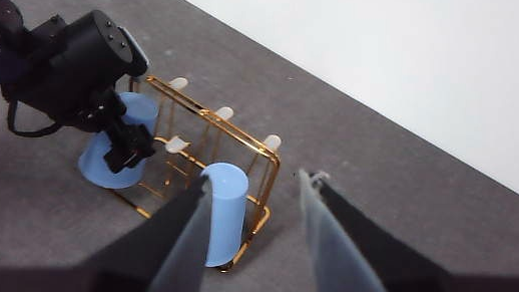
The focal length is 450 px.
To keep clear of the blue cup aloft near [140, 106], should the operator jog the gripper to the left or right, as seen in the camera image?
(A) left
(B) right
(B) right
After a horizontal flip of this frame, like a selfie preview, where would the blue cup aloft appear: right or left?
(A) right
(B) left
(A) right
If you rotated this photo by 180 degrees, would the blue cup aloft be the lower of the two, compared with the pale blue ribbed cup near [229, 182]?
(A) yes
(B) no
(A) yes
